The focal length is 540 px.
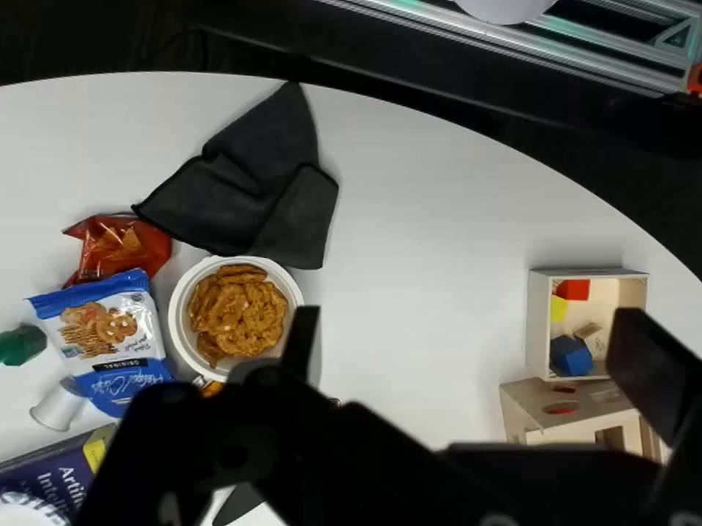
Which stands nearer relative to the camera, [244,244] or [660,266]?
[244,244]

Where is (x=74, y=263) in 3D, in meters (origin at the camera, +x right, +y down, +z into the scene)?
(-0.340, 0.000, 0.665)

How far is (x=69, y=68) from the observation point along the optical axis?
131.1 cm

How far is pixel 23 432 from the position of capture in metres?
0.69

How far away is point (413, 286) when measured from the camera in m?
0.69

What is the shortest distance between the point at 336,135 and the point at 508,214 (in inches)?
9.61

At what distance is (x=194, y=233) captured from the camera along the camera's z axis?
2.192ft

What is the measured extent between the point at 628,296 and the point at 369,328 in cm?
33.8

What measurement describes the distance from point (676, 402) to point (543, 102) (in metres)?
0.55

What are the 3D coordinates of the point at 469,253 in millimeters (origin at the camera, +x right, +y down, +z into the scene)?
(154, -12, 695)

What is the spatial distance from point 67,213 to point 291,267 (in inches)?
10.91

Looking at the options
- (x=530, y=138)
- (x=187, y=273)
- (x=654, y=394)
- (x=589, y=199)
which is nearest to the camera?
(x=654, y=394)

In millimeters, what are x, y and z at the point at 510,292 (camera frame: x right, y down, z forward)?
(211, 39, 705)

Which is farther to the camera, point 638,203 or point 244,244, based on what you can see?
point 638,203

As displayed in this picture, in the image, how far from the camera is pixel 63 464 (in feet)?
2.17

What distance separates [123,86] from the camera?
0.65m

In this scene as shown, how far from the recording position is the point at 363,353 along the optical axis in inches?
27.52

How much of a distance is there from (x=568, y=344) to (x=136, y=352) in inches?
21.35

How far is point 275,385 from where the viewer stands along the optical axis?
0.11m

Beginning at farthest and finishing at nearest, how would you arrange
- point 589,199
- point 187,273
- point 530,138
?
point 530,138 > point 589,199 > point 187,273

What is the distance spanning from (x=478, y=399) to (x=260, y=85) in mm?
494

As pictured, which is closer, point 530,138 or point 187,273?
point 187,273

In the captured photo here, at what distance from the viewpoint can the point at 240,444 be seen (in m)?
0.11
